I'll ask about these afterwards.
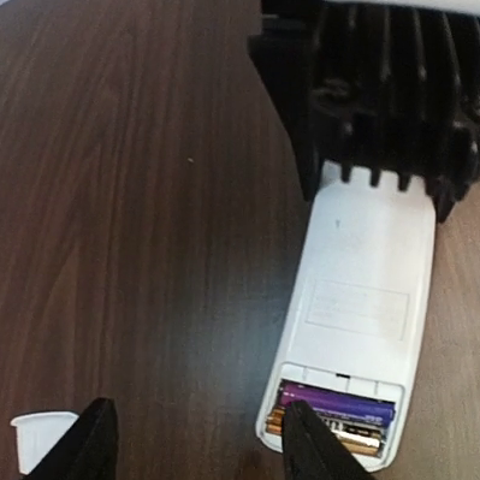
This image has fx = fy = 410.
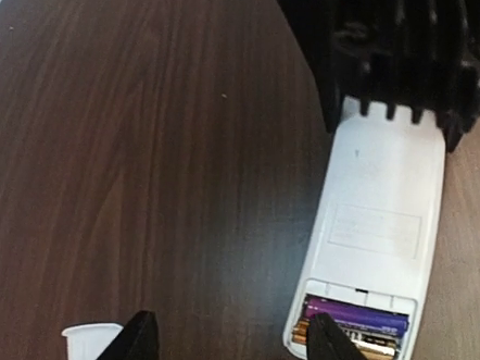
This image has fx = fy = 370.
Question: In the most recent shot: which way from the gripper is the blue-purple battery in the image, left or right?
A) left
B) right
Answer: B) right

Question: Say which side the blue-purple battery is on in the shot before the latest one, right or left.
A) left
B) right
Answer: B) right

